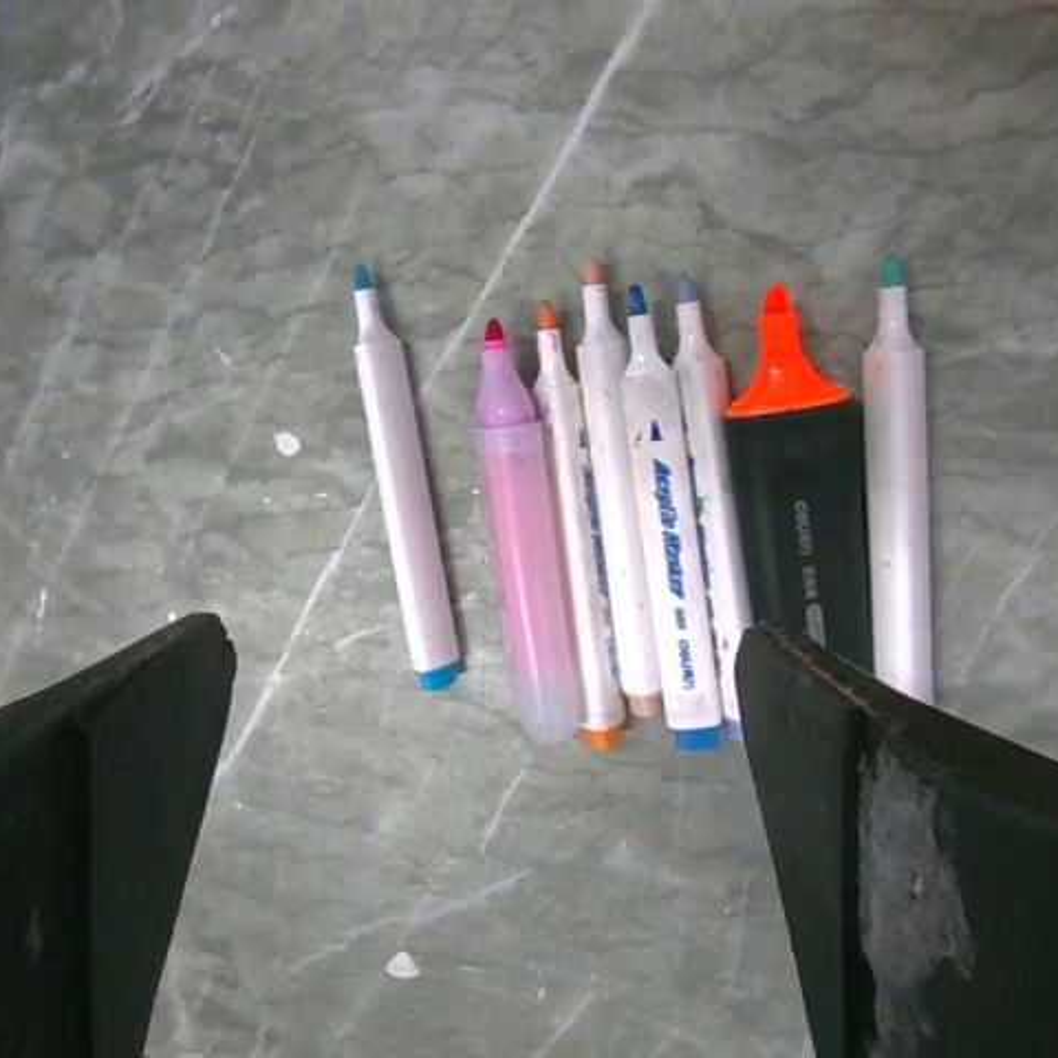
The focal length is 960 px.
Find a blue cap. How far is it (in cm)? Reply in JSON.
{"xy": [699, 739], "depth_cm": 23.2}
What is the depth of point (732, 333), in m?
0.223
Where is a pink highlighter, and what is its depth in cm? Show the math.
Pixel: (512, 450)
Opposite edges: (494, 320), (553, 741)
Span in the image = √((553 − 494)² + (741 − 320)²) = 425 px
True span ≈ 10.3 cm
Distance from the camera = focal length × true span / span in the image = 960 × 10.3 / 425 = 23.3 cm
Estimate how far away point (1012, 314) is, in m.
0.205
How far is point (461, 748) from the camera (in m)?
0.266
